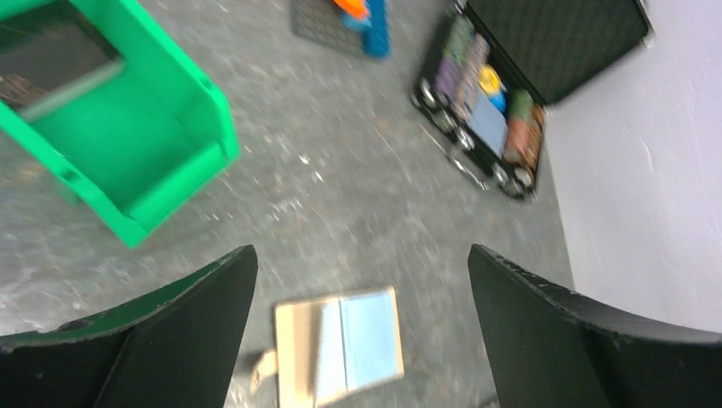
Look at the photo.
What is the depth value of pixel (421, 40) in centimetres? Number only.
58.4
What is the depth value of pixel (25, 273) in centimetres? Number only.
25.7
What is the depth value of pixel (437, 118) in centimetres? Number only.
53.8
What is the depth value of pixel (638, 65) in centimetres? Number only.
68.1
